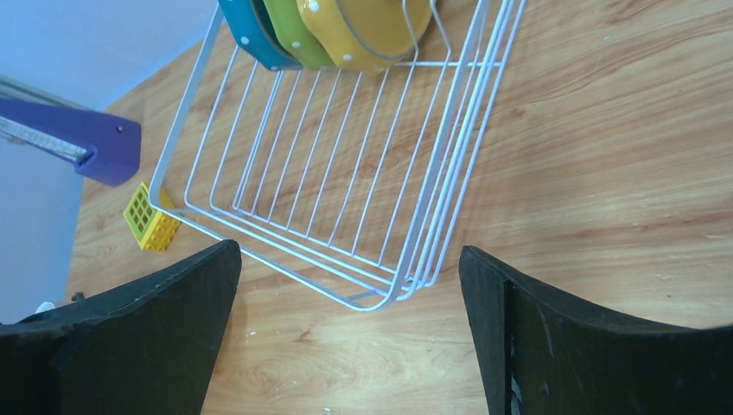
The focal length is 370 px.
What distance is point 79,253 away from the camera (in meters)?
0.706

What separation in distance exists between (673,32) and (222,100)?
1.725ft

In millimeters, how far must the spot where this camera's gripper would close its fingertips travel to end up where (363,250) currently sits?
215

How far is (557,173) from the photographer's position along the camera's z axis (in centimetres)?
28.5

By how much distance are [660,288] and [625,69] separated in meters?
0.160

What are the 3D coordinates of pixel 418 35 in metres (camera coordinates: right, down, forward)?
(0.052, -0.158, 0.344)

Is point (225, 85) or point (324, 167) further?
point (225, 85)

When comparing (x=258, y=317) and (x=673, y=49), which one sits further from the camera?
(x=258, y=317)

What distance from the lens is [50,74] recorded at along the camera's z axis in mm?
714

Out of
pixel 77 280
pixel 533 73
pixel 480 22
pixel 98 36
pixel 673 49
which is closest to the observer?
pixel 480 22

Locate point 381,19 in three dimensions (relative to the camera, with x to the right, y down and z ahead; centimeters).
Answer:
(1.5, -14.9, 29.7)

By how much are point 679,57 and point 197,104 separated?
0.597 m

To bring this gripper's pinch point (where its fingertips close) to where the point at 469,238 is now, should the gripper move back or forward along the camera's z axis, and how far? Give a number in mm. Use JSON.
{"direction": "forward", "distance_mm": 160}

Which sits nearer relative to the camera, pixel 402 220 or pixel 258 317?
pixel 402 220

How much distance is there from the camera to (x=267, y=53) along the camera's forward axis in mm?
347

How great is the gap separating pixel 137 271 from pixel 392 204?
17.81 inches

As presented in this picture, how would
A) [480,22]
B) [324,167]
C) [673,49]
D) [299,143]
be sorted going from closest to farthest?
[480,22] → [673,49] → [324,167] → [299,143]

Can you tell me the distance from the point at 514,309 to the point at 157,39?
0.748 m

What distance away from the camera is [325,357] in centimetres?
35.9

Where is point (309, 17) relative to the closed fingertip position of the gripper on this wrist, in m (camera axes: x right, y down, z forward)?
(-0.031, -0.150, 0.111)

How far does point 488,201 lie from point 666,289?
0.129 metres

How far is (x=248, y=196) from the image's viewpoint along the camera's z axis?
0.474m

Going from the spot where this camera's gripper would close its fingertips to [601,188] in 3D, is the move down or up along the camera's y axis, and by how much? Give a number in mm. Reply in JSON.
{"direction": "up", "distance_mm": 30}

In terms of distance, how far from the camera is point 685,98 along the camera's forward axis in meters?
0.252

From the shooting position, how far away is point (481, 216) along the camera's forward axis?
30.8 cm

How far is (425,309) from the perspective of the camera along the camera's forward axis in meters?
0.316

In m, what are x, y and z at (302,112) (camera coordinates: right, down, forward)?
(-0.074, -0.114, 0.456)
